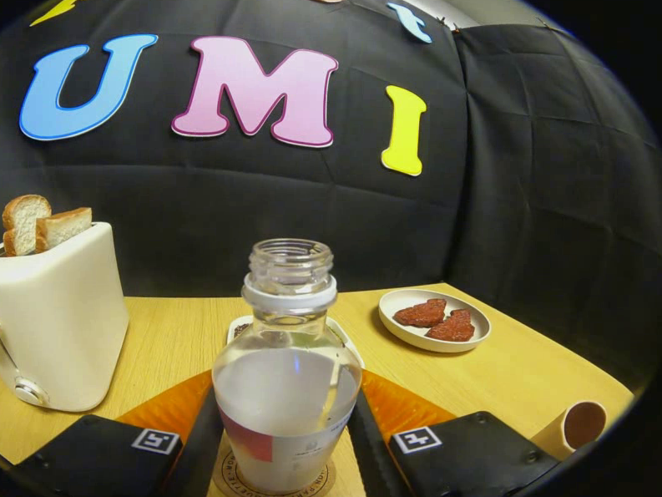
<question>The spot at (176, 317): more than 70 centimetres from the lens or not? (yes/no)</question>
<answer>no</answer>
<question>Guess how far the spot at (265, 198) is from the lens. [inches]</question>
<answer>The camera is 20.8 inches from the spot at (265, 198).</answer>
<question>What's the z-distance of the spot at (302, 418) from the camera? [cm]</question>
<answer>7.7 centimetres, roughly.</answer>
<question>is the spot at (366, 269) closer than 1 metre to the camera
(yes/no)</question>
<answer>yes</answer>
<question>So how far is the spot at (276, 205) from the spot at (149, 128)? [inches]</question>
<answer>12.5 inches or so.</answer>
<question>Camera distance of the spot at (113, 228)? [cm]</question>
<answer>38.1 centimetres.</answer>
